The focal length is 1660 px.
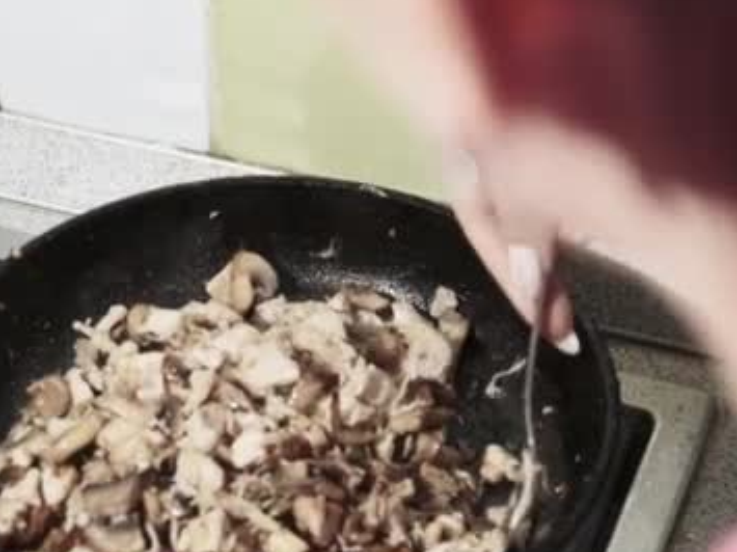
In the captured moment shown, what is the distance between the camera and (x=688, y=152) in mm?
284

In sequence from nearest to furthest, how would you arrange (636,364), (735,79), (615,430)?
(735,79) → (615,430) → (636,364)

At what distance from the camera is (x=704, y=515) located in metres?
0.79

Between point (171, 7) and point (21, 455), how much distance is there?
27cm

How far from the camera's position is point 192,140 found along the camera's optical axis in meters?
0.96

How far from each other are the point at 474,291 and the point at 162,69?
22cm

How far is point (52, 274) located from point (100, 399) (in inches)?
3.0

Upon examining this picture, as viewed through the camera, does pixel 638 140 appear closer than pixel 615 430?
Yes

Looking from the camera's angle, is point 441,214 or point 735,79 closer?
point 735,79

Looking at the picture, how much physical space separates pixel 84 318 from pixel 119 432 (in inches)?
4.0

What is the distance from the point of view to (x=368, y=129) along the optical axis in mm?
900

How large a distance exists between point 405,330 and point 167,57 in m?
0.22

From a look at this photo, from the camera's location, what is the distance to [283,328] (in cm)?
83

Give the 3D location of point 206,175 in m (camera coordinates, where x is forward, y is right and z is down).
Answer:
(0.96, -0.09, -0.06)

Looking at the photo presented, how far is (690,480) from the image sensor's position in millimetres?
798

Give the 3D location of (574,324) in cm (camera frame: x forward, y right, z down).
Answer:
(75, 9, 2)

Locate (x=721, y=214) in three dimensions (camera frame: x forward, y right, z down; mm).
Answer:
(289, 61, -11)

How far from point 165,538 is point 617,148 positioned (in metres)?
0.48

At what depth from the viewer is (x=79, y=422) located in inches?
31.1

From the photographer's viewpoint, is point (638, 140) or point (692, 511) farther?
point (692, 511)

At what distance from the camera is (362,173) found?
3.03 ft

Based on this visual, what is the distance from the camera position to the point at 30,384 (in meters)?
0.83

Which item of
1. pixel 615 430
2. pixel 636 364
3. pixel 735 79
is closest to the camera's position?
pixel 735 79
